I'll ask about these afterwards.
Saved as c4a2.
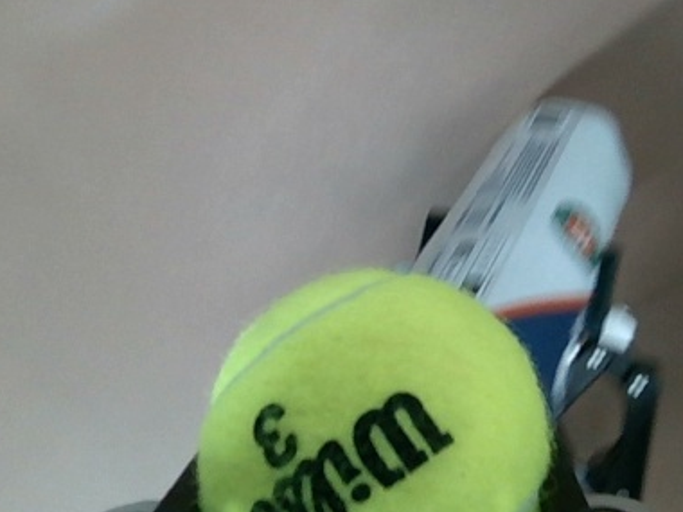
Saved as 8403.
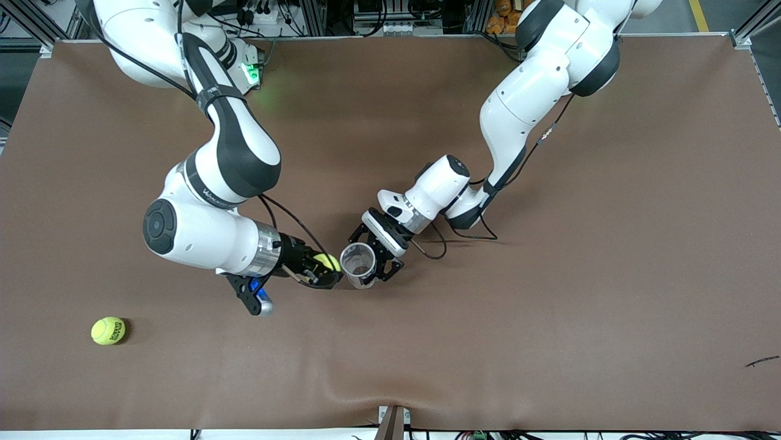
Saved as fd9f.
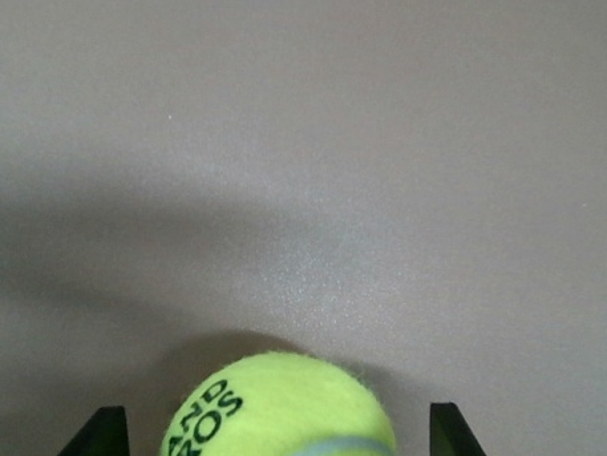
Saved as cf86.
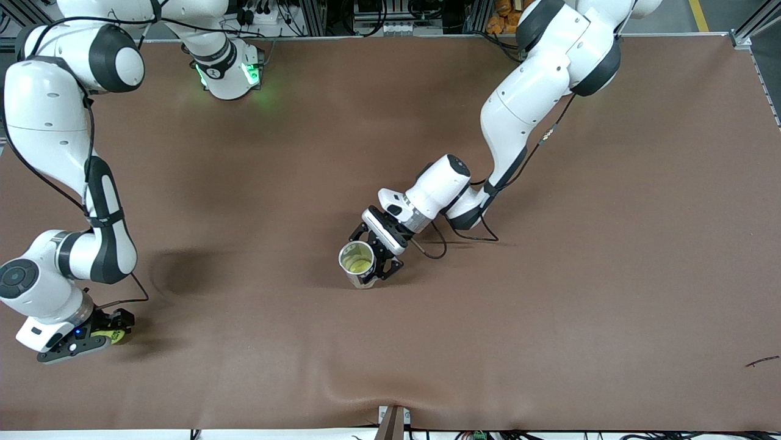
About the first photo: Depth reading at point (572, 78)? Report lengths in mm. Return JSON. {"result_mm": 349}
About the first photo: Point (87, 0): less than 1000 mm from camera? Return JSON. {"result": true}
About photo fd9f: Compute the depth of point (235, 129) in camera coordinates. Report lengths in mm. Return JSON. {"result_mm": 177}
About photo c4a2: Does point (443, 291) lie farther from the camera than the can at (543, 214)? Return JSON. {"result": false}
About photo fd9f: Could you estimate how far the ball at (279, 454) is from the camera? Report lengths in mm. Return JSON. {"result_mm": 119}
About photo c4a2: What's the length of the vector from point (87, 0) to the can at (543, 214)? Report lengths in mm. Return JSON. {"result_mm": 338}
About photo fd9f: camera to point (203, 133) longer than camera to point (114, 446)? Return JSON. {"result": true}
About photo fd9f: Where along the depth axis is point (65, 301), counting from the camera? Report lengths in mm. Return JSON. {"result_mm": 163}
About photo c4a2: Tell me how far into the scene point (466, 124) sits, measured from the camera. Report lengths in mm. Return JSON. {"result_mm": 387}
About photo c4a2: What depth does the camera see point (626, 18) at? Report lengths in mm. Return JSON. {"result_mm": 322}
